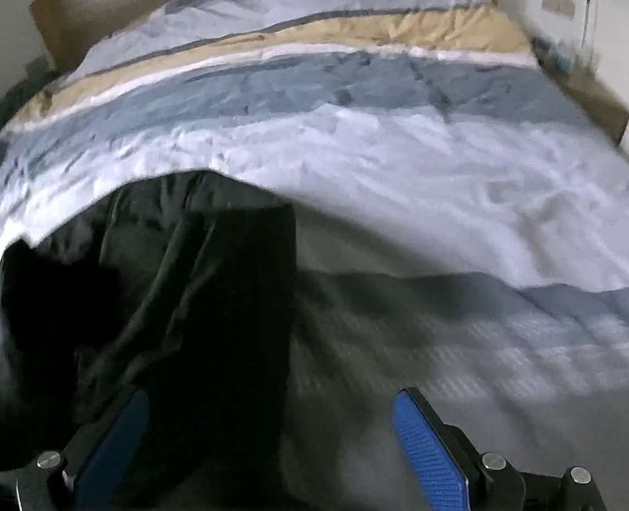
Camera-to-pixel (138, 248) range?
a) 2718 mm
b) 573 mm
c) 1248 mm
d) 263 mm
d) 263 mm
Pixel (74, 124) or pixel (348, 302), farther from camera?
a) pixel (74, 124)
b) pixel (348, 302)
a) pixel (74, 124)
depth from camera for pixel (347, 235)
a) 312 mm
b) 208 mm
c) 139 mm
a) 312 mm
What's the range from the camera to pixel (317, 42)?
a) 176 mm
b) 358 mm
c) 731 mm
c) 731 mm
Work out how far pixel (348, 302) is from pixel (347, 235).
a) 72 mm
b) 19 mm
c) 141 mm
d) 36 mm
a) 72 mm
Looking at this photo, what's the depth of pixel (40, 65)?
a) 575 mm
b) 1089 mm
c) 2064 mm
d) 303 mm
b) 1089 mm
